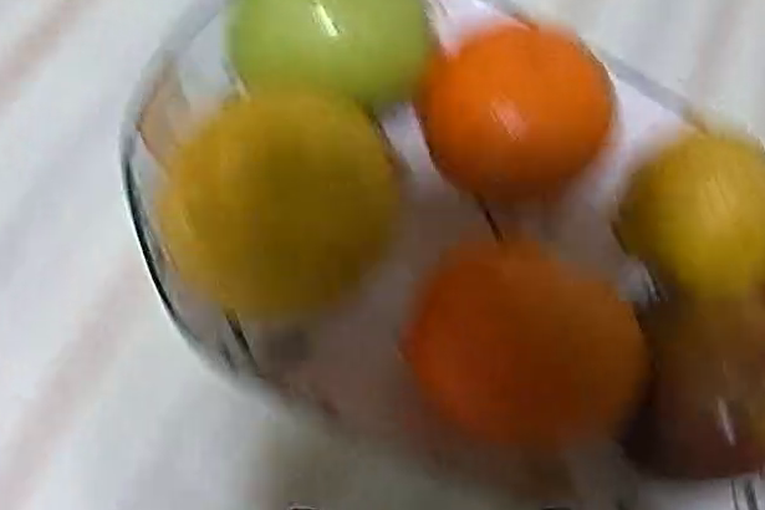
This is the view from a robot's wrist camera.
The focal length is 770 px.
Input: A gripper sweeps horizontally across the image from the left edge to the right edge. Which does it pass first, the green apple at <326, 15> or the orange at <526, 352>?
Output: the green apple
Input: If you cut out the orange at <526, 352> and the green apple and pasted them in a row reversing their left-to-right order, which would be leftmost, the orange at <526, 352> or the green apple?
Output: the orange
